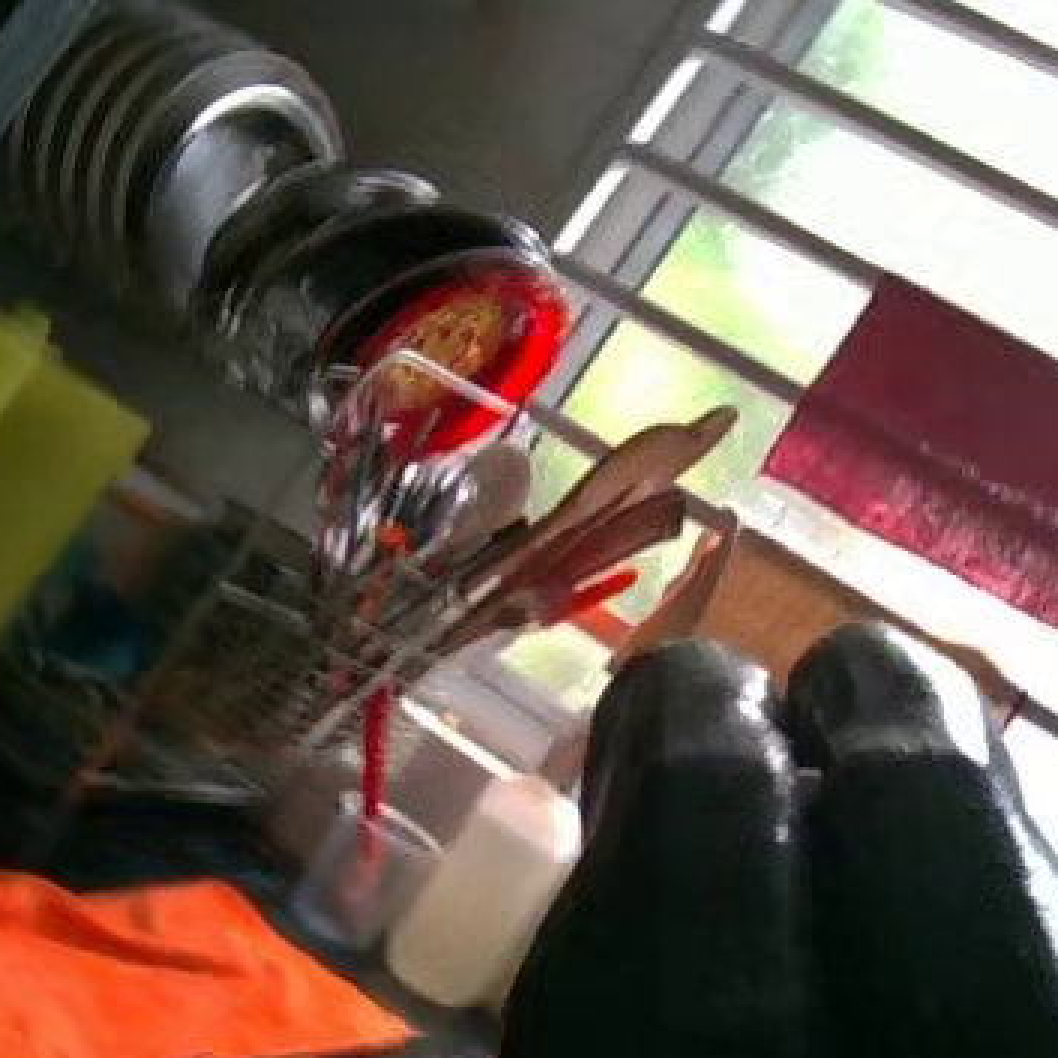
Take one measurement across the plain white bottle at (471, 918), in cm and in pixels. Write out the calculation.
Physical size ≈ 14.9 cm
Edge pixels: (430, 999), (542, 781)
Apparent size = √((542 - 430)² + (999 - 781)²) = 245 px
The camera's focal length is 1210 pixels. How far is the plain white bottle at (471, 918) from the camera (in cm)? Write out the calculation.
Distance = focal length · physical size / apparent size = 1210 · 14.9 / 245 = 73.6 cm
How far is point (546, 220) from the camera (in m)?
0.880
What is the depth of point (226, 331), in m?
0.693
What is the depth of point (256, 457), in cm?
82.3
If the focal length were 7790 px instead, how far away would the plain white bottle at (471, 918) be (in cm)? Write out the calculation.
Distance = focal length · physical size / apparent size = 7790 · 14.9 / 245 = 473.8 cm
